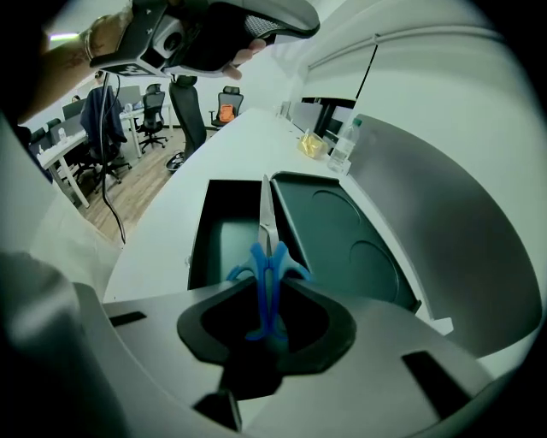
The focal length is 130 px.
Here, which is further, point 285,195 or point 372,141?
point 372,141

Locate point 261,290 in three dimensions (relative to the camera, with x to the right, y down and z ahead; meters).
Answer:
(-0.008, 0.059, 0.094)

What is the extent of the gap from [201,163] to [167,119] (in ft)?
12.297

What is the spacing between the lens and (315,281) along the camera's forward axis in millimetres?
104

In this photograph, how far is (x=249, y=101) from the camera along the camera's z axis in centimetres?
226.6

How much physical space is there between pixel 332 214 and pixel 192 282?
0.183m

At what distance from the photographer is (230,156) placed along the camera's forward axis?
374 millimetres

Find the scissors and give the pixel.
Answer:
(266, 249)

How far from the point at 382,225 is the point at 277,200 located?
0.354 meters

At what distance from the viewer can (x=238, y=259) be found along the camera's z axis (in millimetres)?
171

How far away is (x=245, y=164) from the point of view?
36.0 cm

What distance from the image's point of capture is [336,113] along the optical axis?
1.428 m

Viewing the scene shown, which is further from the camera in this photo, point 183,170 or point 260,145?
point 260,145

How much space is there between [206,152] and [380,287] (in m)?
0.508

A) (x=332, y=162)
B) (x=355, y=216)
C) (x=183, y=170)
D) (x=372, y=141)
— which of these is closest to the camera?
(x=355, y=216)

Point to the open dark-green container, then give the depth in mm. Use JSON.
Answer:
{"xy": [224, 235], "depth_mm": 191}

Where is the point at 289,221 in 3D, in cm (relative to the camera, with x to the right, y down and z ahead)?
(1.9, 0.6, 14.7)

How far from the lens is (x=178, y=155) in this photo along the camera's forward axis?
1354 millimetres

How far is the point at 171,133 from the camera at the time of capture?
81.05 inches
